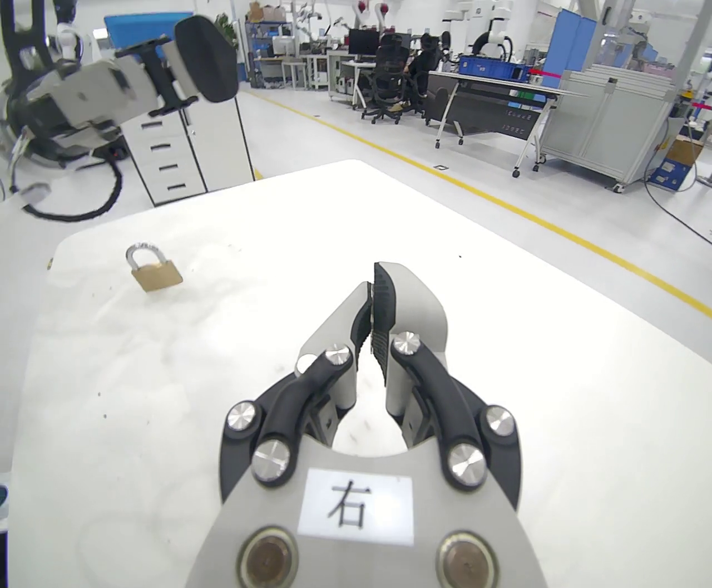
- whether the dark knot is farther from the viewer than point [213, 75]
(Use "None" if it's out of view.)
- None
- Which is further off, point [607, 44] or the brass padlock? (Use "None" if it's out of view.)
- Point [607, 44] is further away.
